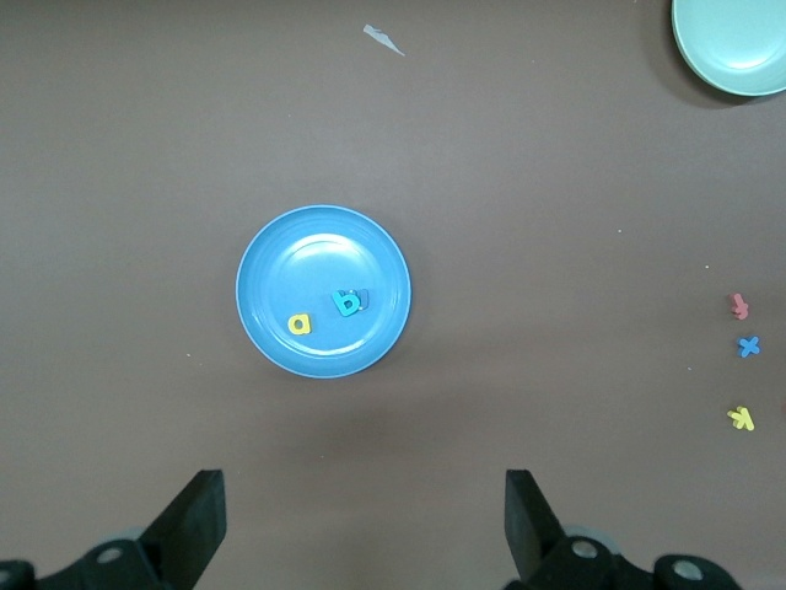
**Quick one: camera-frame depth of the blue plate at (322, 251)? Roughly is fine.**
55cm

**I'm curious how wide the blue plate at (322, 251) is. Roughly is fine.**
20cm

